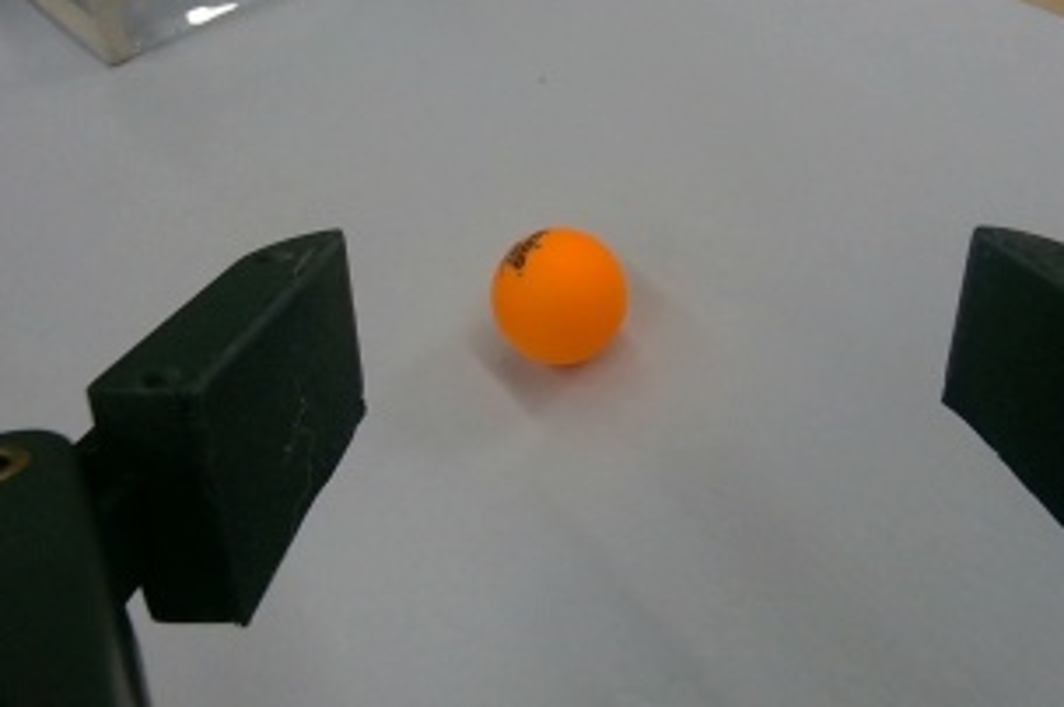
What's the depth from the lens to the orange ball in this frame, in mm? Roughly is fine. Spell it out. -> two hundred ten millimetres
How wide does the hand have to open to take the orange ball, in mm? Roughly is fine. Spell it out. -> thirty-eight millimetres
